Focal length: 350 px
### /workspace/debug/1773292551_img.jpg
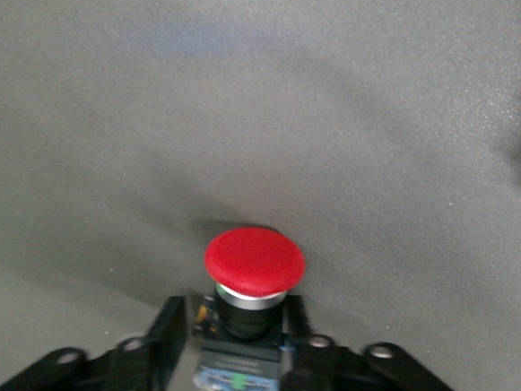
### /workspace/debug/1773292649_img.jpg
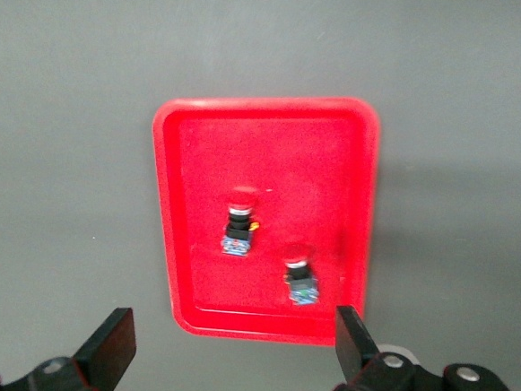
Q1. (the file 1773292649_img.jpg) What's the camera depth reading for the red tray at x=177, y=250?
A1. About 47.9 cm

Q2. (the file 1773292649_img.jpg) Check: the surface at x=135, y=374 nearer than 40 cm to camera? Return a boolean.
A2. False

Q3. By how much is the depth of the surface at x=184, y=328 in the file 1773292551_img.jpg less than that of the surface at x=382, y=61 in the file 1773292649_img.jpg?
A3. 23.5 cm

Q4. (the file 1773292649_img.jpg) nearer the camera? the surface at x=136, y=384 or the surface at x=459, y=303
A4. The surface at x=459, y=303

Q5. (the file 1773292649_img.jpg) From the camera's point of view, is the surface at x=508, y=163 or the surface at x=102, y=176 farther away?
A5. The surface at x=102, y=176

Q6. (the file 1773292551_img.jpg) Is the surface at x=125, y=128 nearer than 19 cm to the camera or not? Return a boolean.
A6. True

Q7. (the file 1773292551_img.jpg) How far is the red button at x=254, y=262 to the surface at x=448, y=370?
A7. About 11.7 cm

